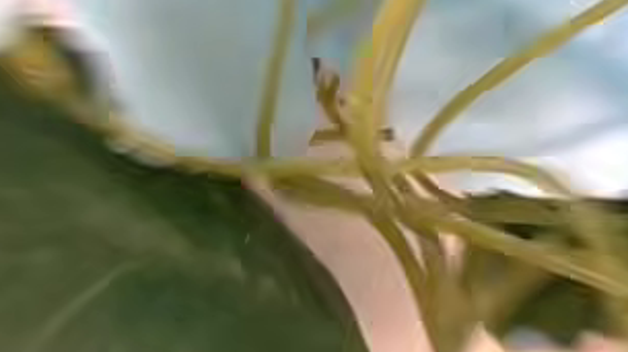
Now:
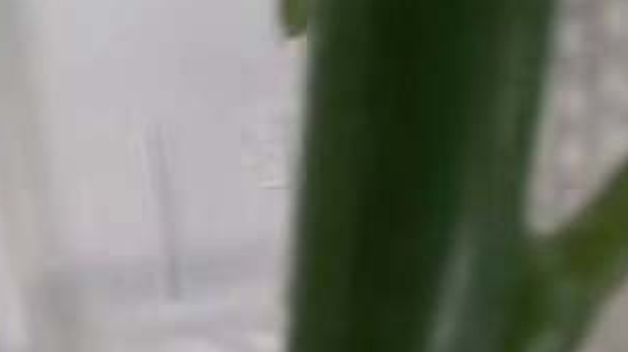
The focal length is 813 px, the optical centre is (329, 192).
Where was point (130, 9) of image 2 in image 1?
out of view
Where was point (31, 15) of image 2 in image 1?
out of view
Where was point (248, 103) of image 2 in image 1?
out of view
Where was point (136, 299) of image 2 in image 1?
out of view
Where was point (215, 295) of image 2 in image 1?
out of view
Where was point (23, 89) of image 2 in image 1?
out of view
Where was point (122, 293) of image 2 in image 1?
out of view
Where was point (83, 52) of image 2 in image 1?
out of view
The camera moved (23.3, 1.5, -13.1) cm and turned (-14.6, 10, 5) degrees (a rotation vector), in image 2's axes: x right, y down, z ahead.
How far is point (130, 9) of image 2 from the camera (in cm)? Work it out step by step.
Match in image 1: out of view, so can't triangulate
Depth: about 30.1 cm
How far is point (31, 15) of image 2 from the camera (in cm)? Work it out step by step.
Match in image 1: out of view, so can't triangulate
Depth: about 29.5 cm
